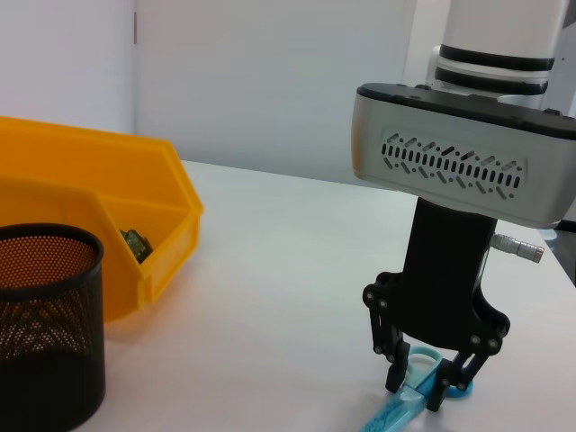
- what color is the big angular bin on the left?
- It's yellow-orange.
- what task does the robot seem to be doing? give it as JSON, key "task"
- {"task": "picking up scissors from the table"}
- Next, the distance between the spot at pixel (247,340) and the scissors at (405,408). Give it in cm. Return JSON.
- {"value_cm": 12.8}
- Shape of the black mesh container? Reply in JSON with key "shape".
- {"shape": "cylinder"}
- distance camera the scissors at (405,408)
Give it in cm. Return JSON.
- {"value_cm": 36.6}
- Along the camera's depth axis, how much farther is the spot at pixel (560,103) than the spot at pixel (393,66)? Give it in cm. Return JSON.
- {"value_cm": 114.1}
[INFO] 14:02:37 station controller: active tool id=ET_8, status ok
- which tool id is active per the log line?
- The active tool id is ET_8.
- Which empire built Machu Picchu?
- The Inca Empire
